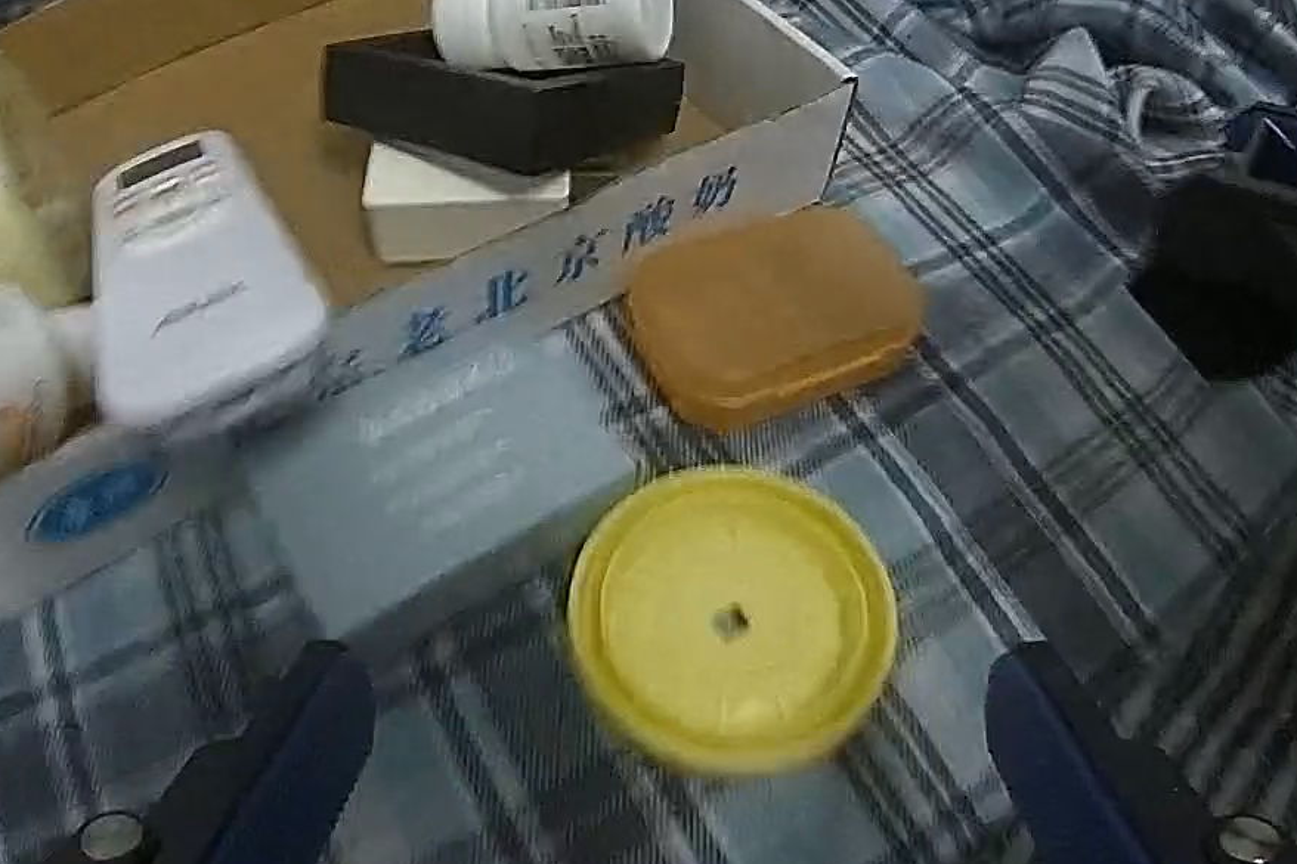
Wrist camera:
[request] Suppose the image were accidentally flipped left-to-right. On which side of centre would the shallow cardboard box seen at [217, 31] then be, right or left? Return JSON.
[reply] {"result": "right"}
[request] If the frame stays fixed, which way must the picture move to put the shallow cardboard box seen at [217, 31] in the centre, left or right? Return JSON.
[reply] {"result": "right"}
